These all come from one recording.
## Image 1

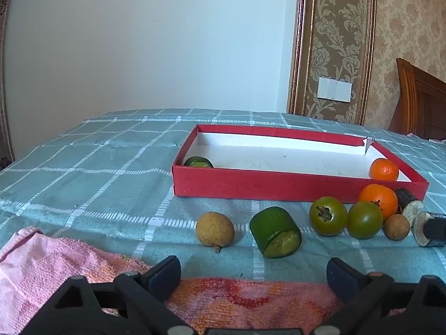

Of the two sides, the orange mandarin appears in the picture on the right.
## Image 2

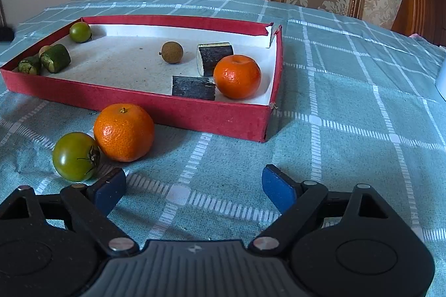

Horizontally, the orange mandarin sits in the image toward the left.
